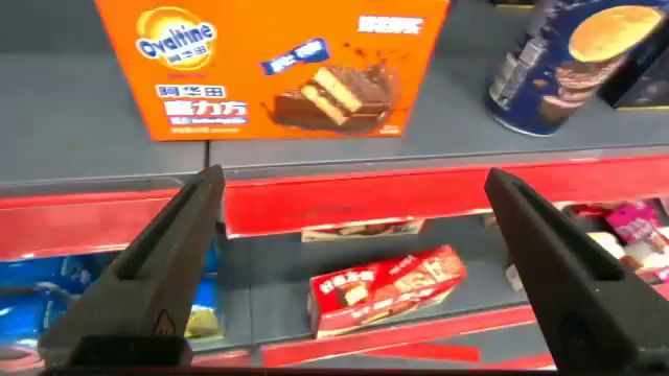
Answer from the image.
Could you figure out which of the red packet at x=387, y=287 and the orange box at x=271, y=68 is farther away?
red packet
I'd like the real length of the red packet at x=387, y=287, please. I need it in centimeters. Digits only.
23.6
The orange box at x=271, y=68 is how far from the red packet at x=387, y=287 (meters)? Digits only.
0.389
